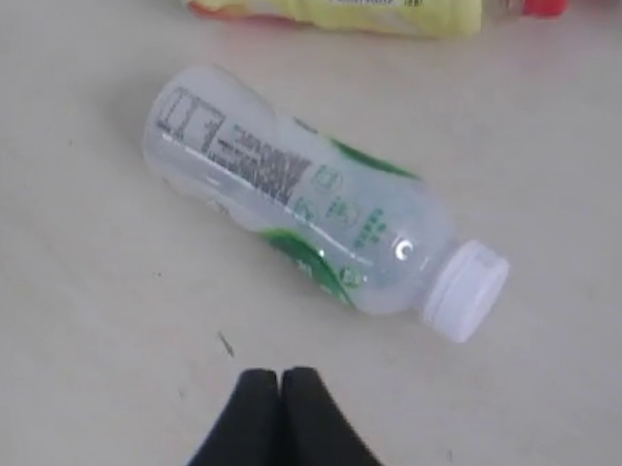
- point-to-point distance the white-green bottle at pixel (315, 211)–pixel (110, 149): 16.8 centimeters
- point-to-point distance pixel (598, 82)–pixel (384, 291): 15.7 centimeters
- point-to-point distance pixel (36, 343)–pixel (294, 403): 30.7 centimeters
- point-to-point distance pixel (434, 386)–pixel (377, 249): 7.6 centimeters
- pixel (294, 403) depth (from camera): 10.1 centimeters
